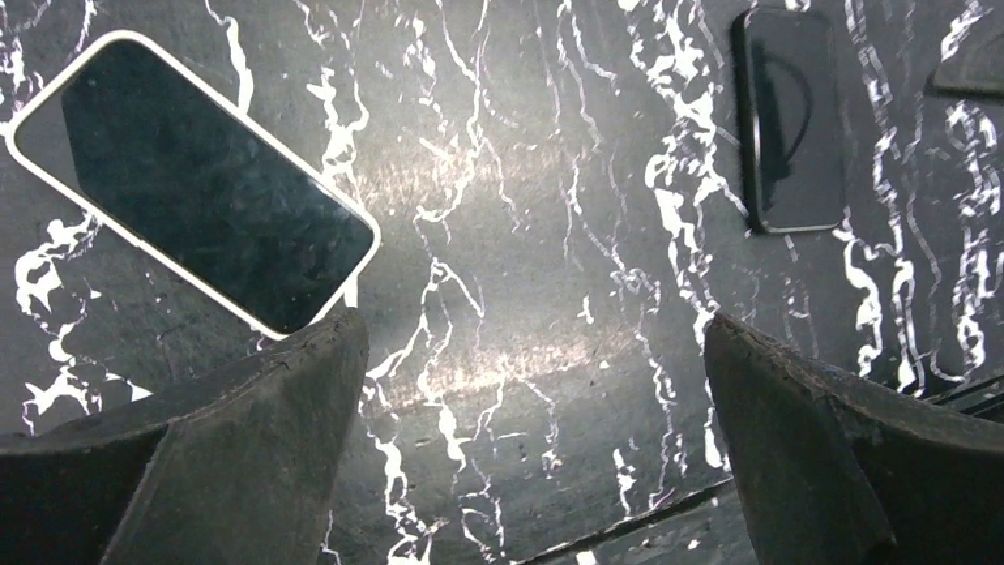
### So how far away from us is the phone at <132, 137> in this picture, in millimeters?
250

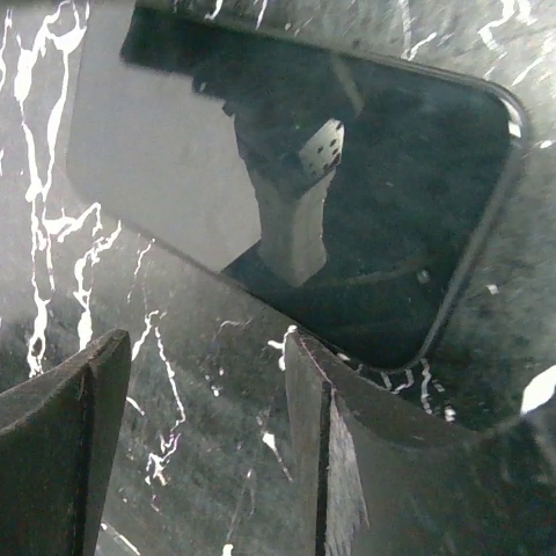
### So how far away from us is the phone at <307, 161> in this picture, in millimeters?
140

